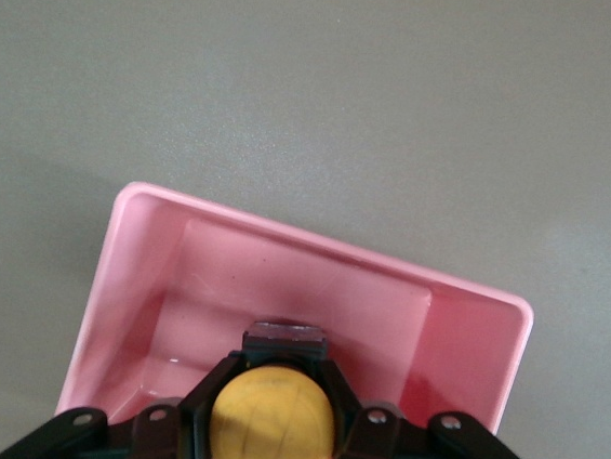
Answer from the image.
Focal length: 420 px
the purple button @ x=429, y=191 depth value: not in the image
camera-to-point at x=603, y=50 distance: 212 millimetres
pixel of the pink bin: x=467, y=326
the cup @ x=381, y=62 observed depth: not in frame
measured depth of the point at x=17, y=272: 198 millimetres
